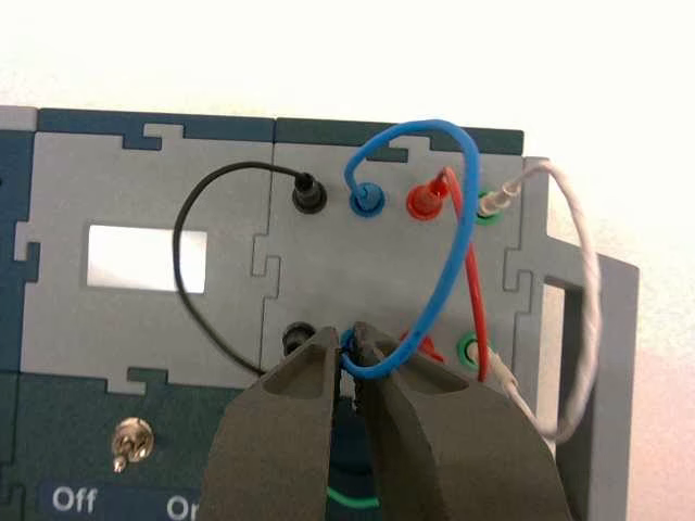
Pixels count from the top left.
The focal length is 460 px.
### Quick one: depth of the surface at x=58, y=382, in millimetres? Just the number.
181

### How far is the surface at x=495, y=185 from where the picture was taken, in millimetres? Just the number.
187

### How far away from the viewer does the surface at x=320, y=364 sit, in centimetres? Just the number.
10.5

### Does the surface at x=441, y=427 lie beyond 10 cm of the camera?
no

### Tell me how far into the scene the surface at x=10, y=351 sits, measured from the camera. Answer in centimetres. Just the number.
18.0

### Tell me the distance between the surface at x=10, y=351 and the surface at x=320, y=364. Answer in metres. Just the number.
0.153

